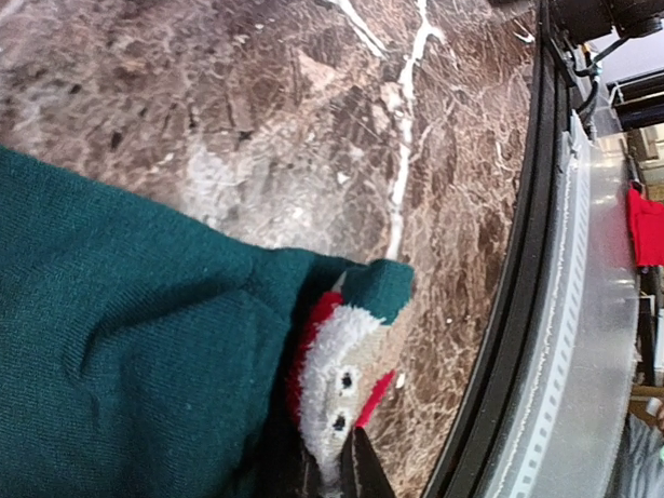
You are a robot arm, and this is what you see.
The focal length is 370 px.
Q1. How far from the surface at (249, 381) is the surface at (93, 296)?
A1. 39 mm

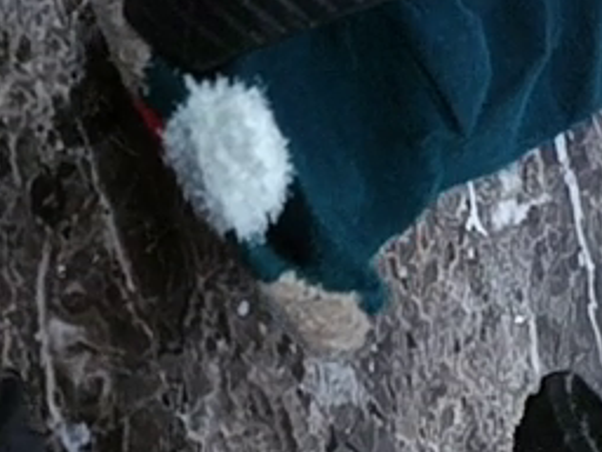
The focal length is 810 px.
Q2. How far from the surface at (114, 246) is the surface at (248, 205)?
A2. 63 mm

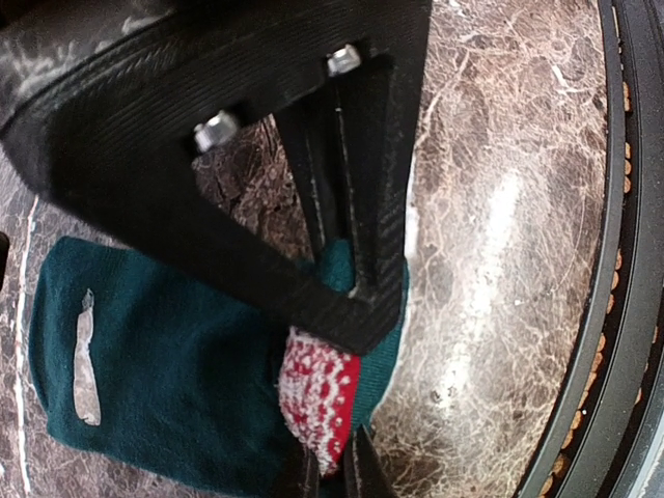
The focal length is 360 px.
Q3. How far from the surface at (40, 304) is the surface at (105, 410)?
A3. 56 mm

